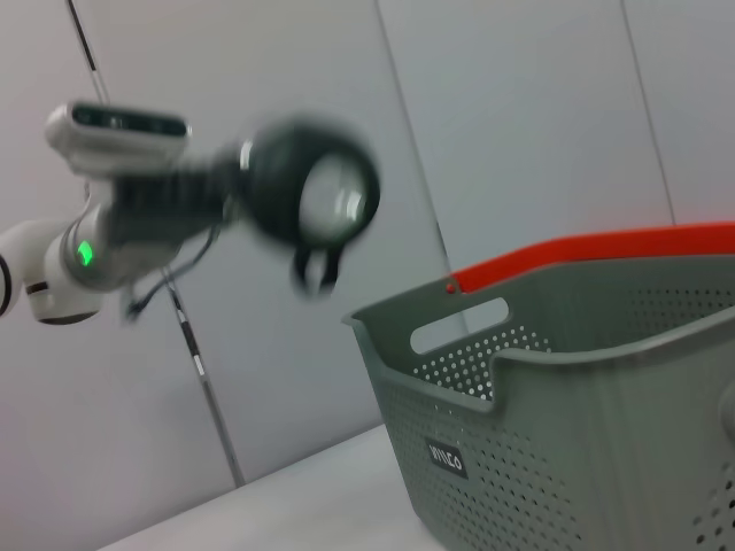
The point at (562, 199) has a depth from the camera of 72cm.
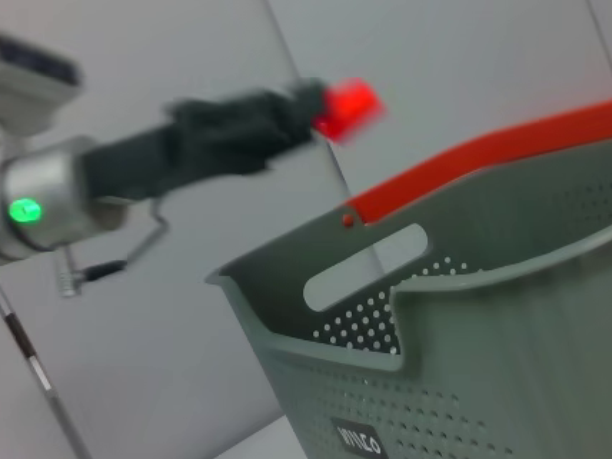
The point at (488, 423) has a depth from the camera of 33cm.
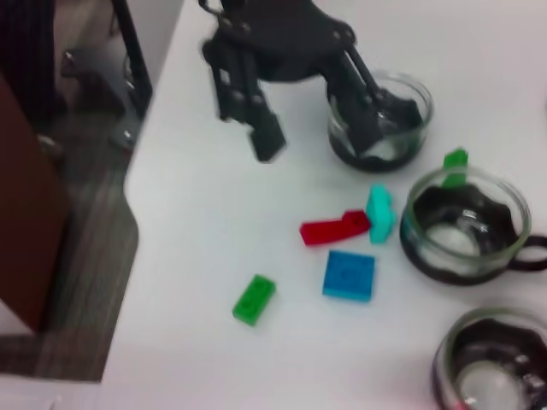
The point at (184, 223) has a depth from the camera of 39cm.
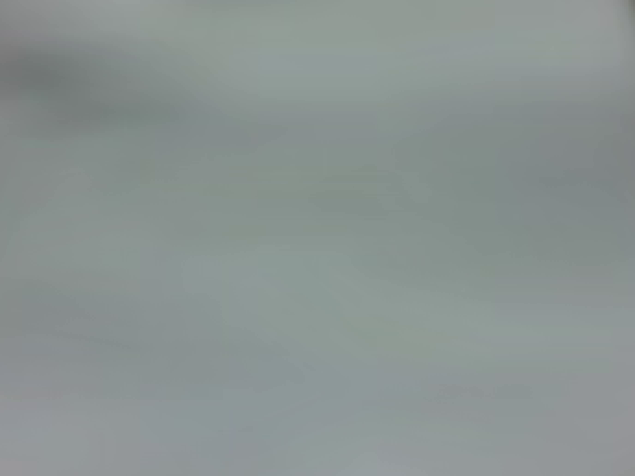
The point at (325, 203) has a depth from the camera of 29cm.
